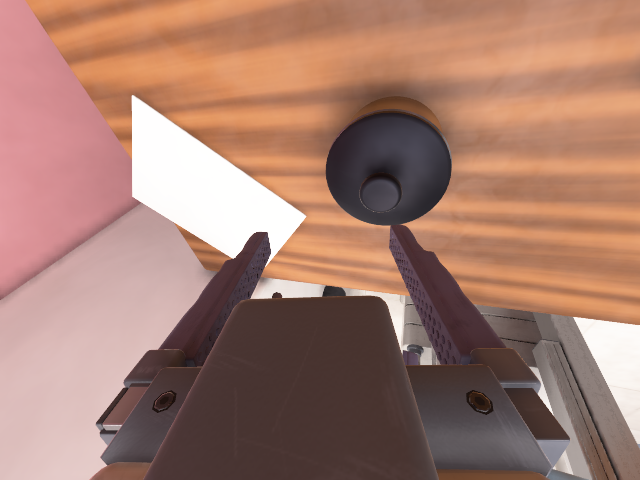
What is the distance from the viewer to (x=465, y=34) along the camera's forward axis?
0.20 meters

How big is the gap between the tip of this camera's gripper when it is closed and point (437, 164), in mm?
120

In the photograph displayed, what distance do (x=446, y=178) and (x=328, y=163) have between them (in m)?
0.11

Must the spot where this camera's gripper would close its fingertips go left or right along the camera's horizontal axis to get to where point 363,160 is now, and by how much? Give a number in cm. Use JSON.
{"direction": "right", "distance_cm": 3.3}

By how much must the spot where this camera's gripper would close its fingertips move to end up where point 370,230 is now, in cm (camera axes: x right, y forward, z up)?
(6.8, 19.6, 1.4)

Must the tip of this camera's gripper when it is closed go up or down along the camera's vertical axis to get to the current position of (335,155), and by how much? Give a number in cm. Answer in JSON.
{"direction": "up", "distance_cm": 7.8}

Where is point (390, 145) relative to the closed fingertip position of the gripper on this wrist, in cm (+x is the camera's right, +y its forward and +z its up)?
(5.3, 4.0, 7.9)

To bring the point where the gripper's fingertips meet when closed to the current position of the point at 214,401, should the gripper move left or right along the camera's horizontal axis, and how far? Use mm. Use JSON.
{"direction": "left", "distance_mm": 20}

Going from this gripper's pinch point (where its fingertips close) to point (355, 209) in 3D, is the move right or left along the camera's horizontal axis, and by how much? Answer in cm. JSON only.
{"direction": "right", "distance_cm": 3.2}

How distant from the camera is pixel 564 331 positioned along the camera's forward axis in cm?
65.6

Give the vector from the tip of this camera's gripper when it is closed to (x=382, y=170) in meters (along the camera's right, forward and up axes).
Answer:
(0.050, 0.054, 0.062)

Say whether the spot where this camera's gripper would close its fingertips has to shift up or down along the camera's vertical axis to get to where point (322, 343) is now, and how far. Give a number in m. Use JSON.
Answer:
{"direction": "down", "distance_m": 0.017}

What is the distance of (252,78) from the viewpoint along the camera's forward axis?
10.75 inches

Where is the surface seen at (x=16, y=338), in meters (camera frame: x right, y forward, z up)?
(-0.640, 0.523, -0.208)

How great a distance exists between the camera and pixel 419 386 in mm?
54

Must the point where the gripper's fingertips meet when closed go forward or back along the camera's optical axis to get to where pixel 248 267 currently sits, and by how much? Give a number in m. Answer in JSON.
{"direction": "back", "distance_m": 0.039}

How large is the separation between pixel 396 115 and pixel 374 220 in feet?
0.34

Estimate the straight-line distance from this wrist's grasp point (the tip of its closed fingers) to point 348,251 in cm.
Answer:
24.2

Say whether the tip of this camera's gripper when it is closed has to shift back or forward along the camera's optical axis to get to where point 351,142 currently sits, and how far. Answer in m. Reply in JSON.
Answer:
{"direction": "forward", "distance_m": 0.049}

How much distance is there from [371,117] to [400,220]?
0.10 meters
